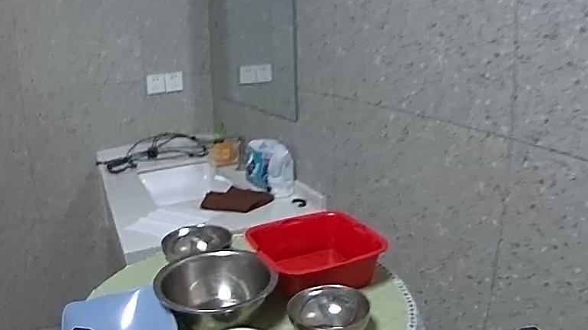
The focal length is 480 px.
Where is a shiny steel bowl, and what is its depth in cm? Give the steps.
Position in the image: (327, 315)
Endpoints: (288, 316), (369, 316)
Apparent span = 369 - 288 = 81 px
Physical span ≈ 12.1 cm
Distance = focal length * physical span / apparent span = 480 * 12.1 / 81 = 71.7 cm
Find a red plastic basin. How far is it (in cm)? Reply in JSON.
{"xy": [314, 249], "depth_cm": 98.5}
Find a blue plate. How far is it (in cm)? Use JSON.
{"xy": [130, 321], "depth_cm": 69.6}
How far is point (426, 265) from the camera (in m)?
1.037
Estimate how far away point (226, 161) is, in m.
1.939
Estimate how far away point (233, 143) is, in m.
1.948
